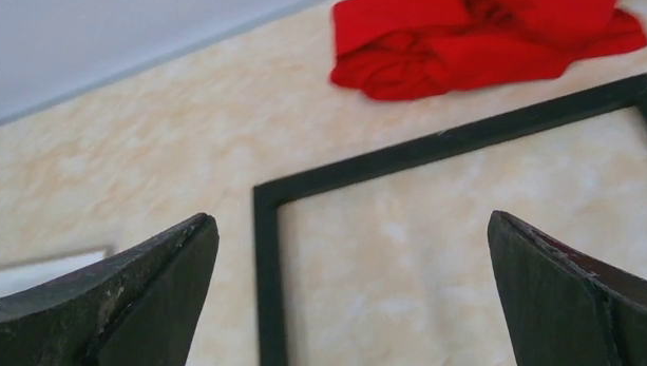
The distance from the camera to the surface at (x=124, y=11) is 520 millimeters.
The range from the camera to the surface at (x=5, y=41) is 537 millimeters.
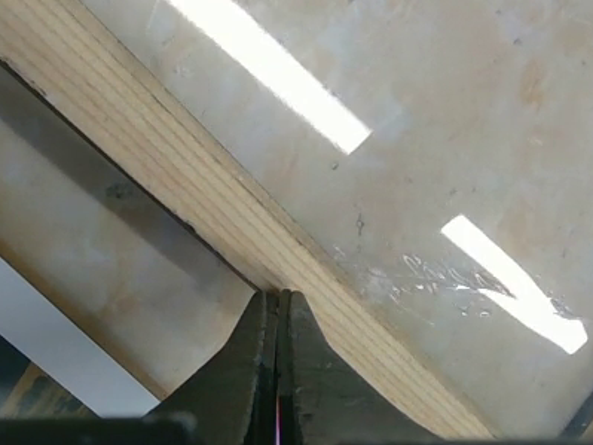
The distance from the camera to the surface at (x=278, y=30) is 154 millimeters.
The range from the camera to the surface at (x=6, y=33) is 114 millimeters.
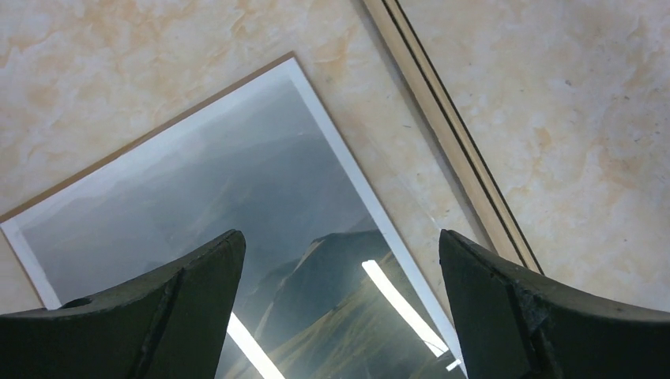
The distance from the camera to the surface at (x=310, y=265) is 302 millimeters.
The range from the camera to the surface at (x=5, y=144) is 306 millimeters.
